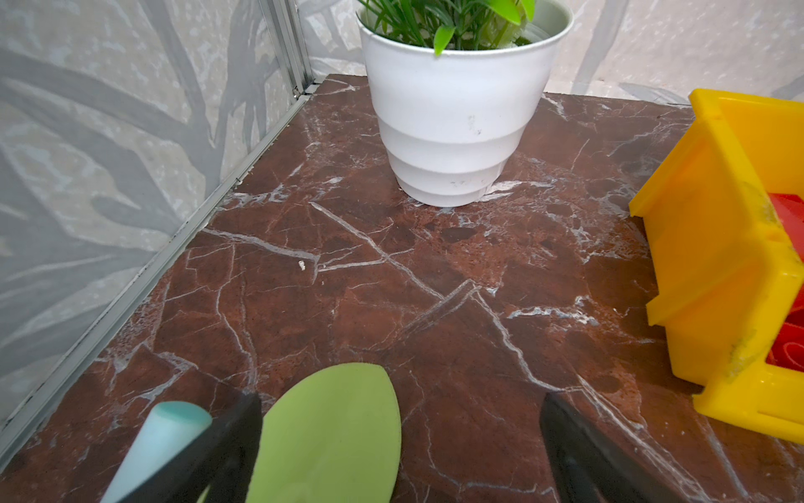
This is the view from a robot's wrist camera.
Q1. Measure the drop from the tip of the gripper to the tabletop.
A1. 6.6 cm

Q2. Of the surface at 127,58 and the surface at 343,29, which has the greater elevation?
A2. the surface at 127,58

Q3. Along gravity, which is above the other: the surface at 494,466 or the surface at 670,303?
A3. the surface at 670,303

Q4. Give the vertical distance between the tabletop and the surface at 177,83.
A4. 5.1 cm

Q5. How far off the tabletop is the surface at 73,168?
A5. 4.4 cm

